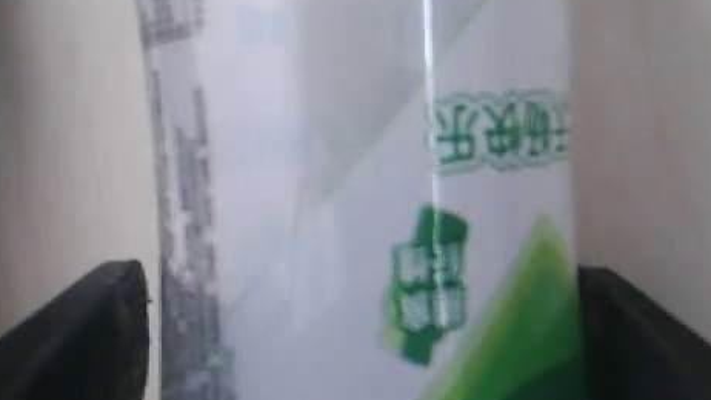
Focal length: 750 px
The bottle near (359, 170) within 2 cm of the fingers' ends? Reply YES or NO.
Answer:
NO
